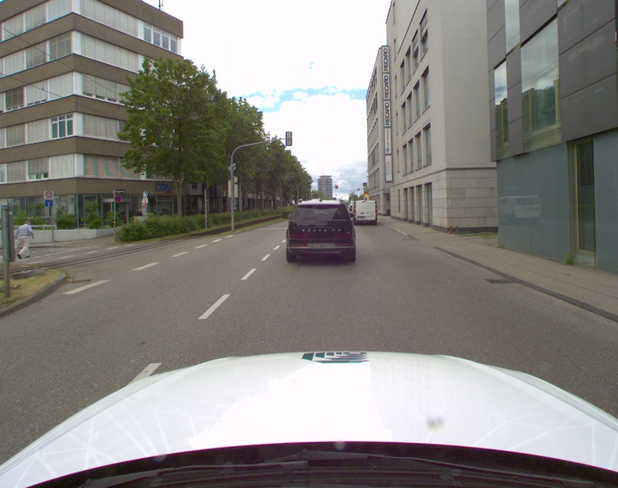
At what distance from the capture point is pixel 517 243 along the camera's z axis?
1247cm

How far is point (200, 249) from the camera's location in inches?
636

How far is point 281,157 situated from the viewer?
66.4 metres

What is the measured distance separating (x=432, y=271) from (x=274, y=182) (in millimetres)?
61290

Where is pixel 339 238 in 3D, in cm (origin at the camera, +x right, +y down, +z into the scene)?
(76, -17, 987)

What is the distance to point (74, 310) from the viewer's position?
671 centimetres

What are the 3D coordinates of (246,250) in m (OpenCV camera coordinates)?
(-2.29, 0.17, 14.95)

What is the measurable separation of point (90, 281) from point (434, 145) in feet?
60.8

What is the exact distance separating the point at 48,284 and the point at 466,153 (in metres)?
18.2

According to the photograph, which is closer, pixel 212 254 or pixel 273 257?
pixel 273 257

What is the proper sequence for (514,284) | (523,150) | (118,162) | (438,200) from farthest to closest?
(118,162) > (438,200) > (523,150) > (514,284)

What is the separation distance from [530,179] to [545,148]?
115 cm

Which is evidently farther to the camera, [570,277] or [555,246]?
[555,246]

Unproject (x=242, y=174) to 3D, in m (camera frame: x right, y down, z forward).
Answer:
(-7.62, -8.03, 45.74)

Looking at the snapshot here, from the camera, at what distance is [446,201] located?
19.9 m

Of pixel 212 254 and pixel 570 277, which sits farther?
pixel 212 254

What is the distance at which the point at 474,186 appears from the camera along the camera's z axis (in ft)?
64.7

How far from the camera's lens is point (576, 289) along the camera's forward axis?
677 cm

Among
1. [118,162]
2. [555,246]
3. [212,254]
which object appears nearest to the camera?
[555,246]

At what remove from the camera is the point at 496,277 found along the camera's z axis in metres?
8.54

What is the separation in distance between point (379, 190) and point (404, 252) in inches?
1621

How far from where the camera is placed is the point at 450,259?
11.2 metres

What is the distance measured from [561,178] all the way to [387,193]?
3890 centimetres
